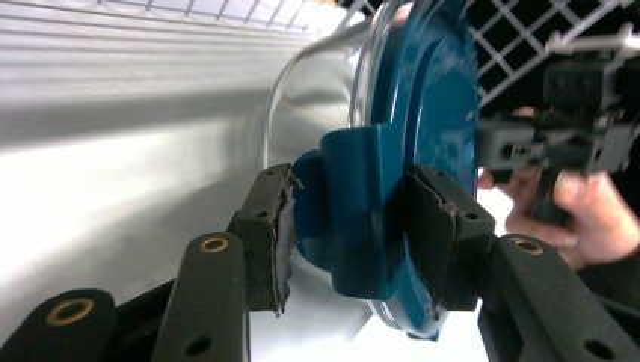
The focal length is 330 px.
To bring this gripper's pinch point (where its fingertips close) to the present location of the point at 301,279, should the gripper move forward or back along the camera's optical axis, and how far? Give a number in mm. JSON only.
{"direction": "forward", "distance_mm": 59}

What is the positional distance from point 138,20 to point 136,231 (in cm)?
12.7

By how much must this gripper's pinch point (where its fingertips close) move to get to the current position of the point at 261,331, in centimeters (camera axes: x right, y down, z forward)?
(-3.5, 5.9, 3.2)

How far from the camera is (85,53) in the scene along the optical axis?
0.147 m

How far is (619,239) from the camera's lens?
0.818 ft

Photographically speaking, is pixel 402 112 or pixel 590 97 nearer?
pixel 402 112

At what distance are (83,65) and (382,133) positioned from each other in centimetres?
13.9

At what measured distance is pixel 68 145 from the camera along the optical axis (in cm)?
12.2

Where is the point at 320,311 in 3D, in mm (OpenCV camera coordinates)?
(0, 68, 170)

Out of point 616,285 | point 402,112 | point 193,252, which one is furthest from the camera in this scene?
point 616,285

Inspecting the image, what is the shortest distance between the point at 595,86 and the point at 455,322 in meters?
0.189

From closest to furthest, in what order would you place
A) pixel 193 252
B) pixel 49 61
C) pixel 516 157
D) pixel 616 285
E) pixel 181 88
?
pixel 193 252 → pixel 49 61 → pixel 181 88 → pixel 516 157 → pixel 616 285

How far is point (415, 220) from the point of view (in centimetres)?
9.3

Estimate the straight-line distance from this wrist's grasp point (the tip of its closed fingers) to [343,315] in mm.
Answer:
92

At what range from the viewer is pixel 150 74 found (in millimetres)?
165

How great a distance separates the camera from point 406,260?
109mm

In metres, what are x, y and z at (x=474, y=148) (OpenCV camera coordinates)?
(0.095, -0.020, 0.200)

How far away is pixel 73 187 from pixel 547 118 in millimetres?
284

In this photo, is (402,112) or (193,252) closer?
(193,252)

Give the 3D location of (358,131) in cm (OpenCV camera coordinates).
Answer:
(1.0, -1.3, 8.8)

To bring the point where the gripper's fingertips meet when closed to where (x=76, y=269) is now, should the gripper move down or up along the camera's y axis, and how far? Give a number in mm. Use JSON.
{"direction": "down", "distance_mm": 21}

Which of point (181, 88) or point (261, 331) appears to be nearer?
point (261, 331)

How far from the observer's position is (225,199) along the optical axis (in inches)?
6.04

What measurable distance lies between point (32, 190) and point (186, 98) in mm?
83

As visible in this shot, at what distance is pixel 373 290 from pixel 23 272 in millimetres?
103

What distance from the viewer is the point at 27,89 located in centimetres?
12.3

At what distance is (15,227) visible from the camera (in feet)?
0.327
